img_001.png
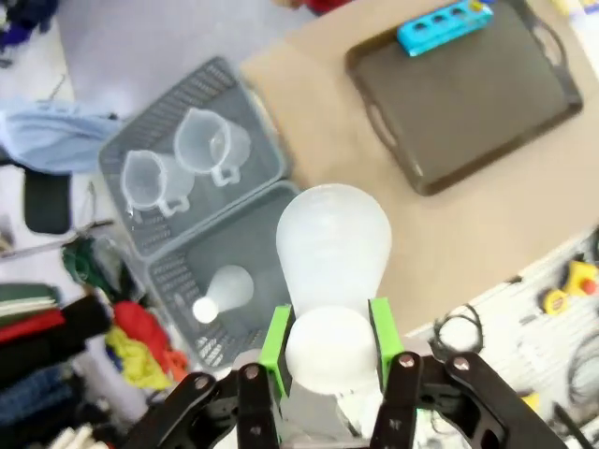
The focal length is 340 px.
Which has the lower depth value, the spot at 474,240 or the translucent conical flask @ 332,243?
The translucent conical flask @ 332,243 is closer.
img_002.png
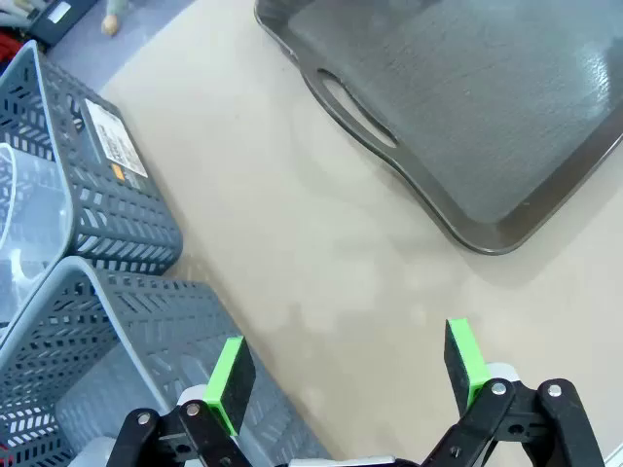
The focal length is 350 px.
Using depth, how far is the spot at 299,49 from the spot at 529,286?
~25.1cm
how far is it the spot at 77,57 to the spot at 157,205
Around 225.3cm.
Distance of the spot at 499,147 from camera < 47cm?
yes
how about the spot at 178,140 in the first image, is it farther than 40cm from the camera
yes
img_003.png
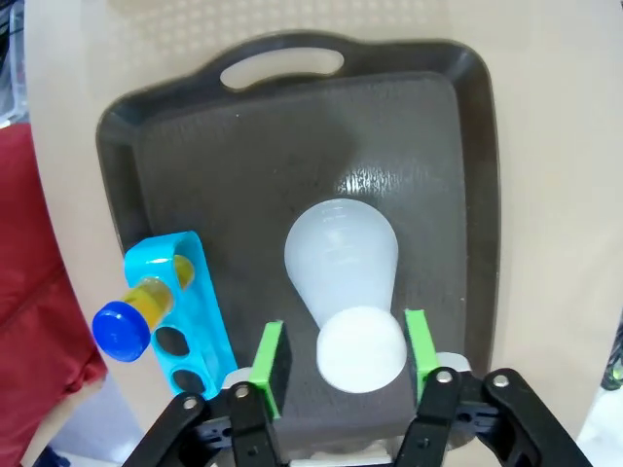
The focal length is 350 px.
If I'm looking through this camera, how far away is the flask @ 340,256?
The camera is 19.1cm from the flask @ 340,256.
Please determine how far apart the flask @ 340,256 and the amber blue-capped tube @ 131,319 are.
I get 11.9cm.
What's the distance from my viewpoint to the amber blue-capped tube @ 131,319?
Looks like 16.9cm.
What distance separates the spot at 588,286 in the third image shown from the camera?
29.3cm.
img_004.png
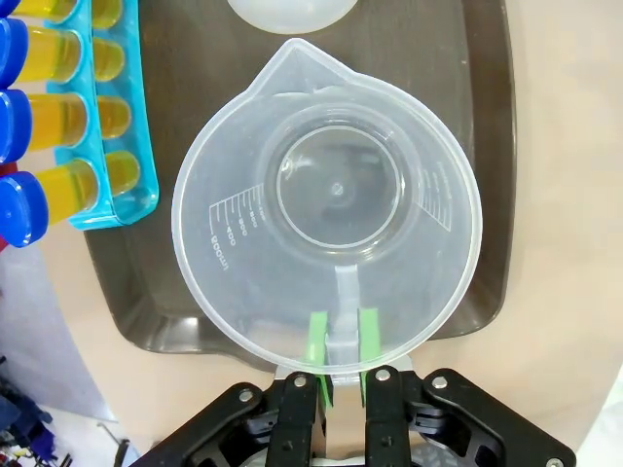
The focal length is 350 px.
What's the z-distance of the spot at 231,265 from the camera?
Maybe 12.9cm.
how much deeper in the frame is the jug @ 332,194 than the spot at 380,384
Depth difference is 10.0cm.
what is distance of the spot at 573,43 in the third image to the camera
Close to 21.9cm.
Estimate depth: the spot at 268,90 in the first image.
Maybe 58.3cm.
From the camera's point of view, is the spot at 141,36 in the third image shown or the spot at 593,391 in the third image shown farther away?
The spot at 593,391 in the third image shown lies farther out.
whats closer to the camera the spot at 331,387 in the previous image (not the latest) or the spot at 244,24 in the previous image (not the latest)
It looks like the spot at 244,24 in the previous image (not the latest) is nearer.
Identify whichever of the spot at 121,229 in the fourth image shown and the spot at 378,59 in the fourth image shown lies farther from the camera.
It would be the spot at 121,229 in the fourth image shown.
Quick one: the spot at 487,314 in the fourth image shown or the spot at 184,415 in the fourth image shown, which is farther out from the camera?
The spot at 184,415 in the fourth image shown is the farther one.
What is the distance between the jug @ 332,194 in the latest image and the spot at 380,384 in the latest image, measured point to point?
About 12.2cm, straight-line.
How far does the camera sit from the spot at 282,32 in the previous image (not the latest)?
I'd estimate 22.5cm.
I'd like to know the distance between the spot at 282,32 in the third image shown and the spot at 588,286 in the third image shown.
38.0cm
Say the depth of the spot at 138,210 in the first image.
About 58.8cm.
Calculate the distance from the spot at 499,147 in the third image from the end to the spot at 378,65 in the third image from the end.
I'd say 11.2cm.
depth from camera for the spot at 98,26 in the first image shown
It's roughly 160.6cm from the lens.
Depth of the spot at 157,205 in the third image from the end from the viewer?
Around 26.5cm.
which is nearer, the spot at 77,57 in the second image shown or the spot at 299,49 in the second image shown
I'd say the spot at 299,49 in the second image shown.
